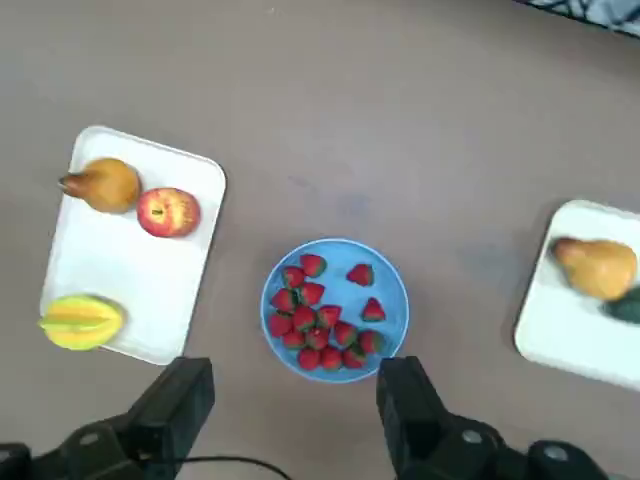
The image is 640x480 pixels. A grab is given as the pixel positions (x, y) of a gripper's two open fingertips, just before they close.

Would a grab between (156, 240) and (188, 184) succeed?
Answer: Yes

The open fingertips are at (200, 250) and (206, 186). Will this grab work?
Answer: No

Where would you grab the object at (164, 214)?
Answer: [[168, 180], [174, 244]]

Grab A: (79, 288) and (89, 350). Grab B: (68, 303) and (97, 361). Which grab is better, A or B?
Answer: A

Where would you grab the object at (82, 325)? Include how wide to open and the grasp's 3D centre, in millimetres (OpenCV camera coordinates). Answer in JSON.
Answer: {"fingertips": [[70, 289], [95, 349]], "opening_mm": 90, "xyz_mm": [-332, 105, 531]}

